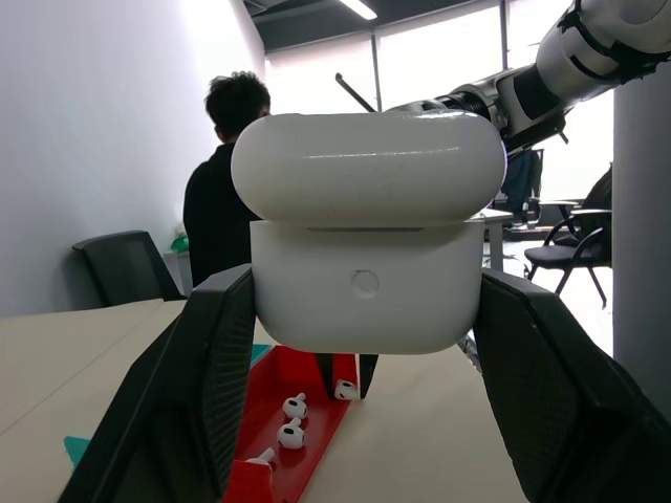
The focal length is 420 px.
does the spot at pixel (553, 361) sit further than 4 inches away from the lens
no
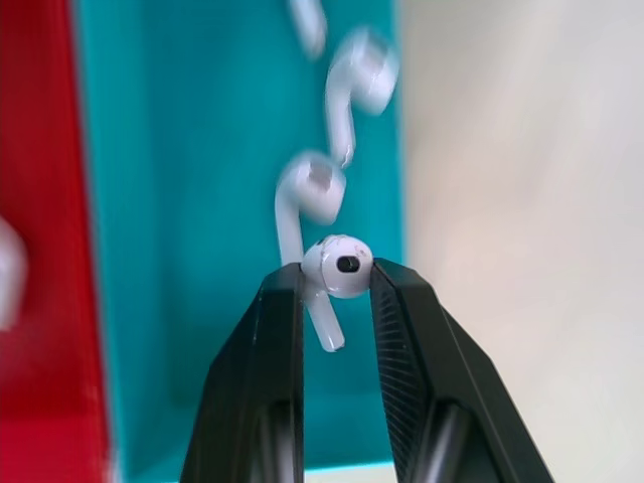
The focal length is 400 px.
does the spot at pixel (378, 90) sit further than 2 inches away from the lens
yes
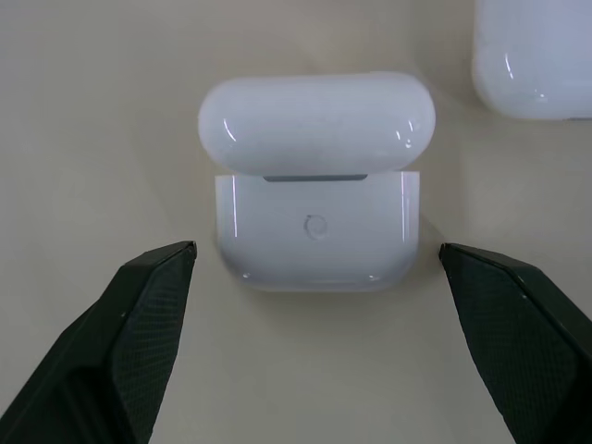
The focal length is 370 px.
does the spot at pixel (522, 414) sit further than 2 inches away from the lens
yes
